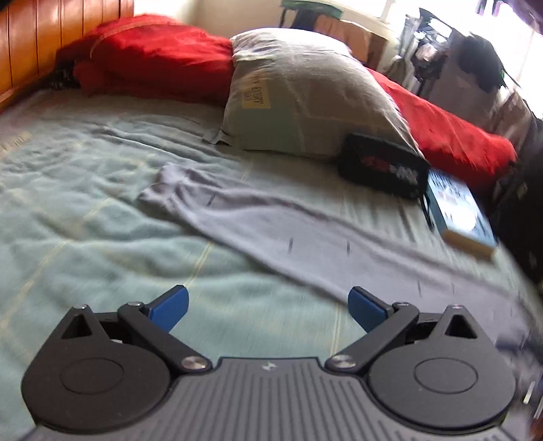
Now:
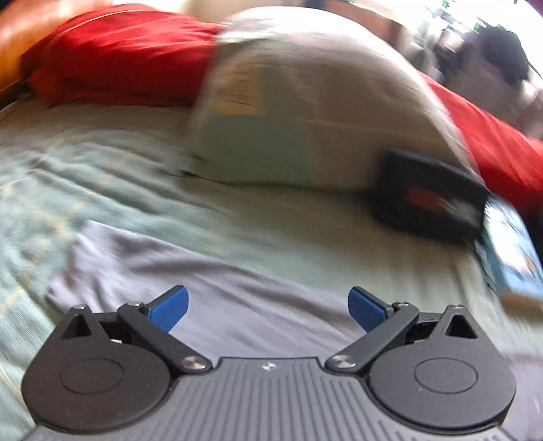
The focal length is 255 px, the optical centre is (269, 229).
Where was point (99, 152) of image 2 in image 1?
[154, 127]
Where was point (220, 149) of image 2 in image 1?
[243, 129]
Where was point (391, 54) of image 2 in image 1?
[358, 70]
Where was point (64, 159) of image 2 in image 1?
[126, 130]
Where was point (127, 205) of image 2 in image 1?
[184, 157]
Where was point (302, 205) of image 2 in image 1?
[294, 164]
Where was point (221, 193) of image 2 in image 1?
[244, 155]
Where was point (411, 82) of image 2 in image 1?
[370, 90]
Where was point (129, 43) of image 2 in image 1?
[165, 52]
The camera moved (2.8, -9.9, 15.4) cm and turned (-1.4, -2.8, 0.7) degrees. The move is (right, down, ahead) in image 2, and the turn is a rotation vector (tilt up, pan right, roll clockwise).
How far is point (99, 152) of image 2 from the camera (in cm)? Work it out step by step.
Match in image 1: (154, 127)
Lens distortion: too large to triangulate
Estimated depth ≈ 27.6 cm
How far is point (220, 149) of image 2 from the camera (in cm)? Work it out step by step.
Match in image 1: (243, 129)
Lens distortion: too large to triangulate
Estimated depth ≈ 28.2 cm
